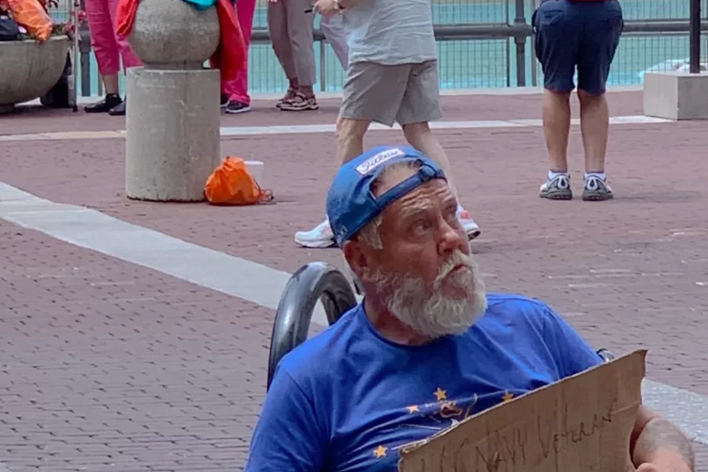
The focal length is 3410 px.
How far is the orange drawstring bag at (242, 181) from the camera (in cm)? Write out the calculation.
Opposite edges: (203, 193), (273, 194)
True span ≈ 37.4 cm
Span in the image = sqrt((273 - 203)^2 + (194 - 193)^2) = 70 px
Depth = focal length * true span / span in the image = 3410 * 37.4 / 70 = 1821.9 cm
